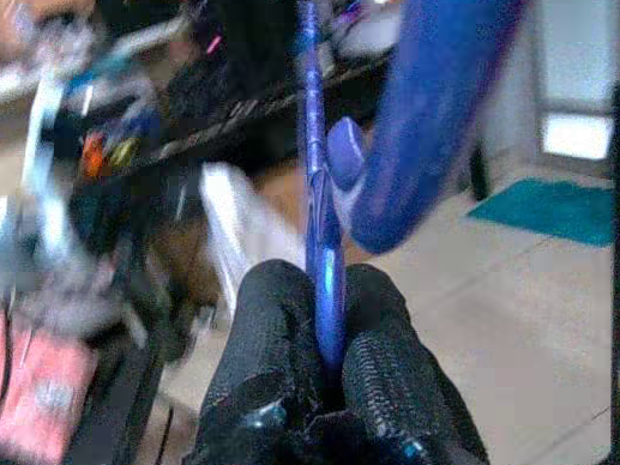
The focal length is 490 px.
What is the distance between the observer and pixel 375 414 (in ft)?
0.196

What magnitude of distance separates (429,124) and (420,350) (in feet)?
0.102

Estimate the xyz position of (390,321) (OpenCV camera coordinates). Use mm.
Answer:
(12, 13, 72)

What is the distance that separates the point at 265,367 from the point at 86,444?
3.295ft

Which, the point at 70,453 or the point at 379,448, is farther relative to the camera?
the point at 70,453

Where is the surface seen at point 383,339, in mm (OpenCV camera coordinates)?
(10, 15, 68)

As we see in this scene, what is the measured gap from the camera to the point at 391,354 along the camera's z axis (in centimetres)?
6.5

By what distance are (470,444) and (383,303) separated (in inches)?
0.93

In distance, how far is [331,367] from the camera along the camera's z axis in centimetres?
6.9

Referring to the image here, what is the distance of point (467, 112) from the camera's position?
6.2cm

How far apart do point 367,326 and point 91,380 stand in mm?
1103

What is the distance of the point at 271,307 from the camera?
0.242ft

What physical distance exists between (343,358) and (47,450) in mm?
1016

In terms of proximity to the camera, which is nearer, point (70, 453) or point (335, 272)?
point (335, 272)

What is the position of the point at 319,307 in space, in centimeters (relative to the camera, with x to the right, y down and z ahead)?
(0.1, 1.1, 7.3)

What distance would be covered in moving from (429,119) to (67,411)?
3.430ft

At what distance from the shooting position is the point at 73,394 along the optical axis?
0.934 meters

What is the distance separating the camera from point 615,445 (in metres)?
0.873

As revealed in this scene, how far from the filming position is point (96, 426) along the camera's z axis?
918 mm

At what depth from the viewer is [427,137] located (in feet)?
0.209
